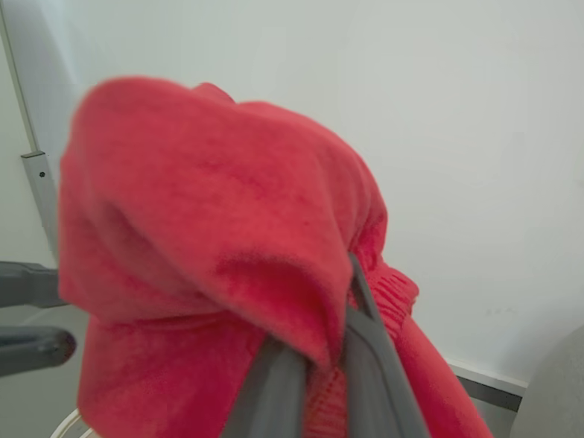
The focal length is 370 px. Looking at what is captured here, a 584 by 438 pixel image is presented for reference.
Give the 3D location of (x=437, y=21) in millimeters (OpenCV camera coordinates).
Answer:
(194, -265, 475)

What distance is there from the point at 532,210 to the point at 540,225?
2.6cm

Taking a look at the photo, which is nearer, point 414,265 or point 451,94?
point 451,94

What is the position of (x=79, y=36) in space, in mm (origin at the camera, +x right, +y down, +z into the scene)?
(-467, -401, 852)

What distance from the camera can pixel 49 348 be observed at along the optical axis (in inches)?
3.91

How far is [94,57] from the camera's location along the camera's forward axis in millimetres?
852

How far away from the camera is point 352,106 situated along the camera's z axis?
1.896 feet

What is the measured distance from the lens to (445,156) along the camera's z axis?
527 millimetres

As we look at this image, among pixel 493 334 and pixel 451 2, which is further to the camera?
pixel 493 334

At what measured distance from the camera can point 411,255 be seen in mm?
612

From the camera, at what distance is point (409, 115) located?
53.7 cm

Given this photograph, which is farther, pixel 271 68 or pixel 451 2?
pixel 271 68

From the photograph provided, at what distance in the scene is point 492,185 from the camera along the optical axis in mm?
505

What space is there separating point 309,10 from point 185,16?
0.840 feet

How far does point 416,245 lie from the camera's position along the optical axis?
602 millimetres

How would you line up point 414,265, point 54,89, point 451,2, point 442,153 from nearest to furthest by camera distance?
point 451,2, point 442,153, point 414,265, point 54,89

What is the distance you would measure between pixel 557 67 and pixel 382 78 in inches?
9.05

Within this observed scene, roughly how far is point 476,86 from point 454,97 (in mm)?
31

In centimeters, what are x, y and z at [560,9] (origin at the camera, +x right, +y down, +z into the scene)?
(31.8, -25.2, 39.8)

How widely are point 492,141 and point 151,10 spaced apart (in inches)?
25.79

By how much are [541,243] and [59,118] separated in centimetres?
111.6

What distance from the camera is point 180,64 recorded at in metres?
0.732

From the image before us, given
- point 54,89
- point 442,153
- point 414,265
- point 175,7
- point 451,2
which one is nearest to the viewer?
point 451,2
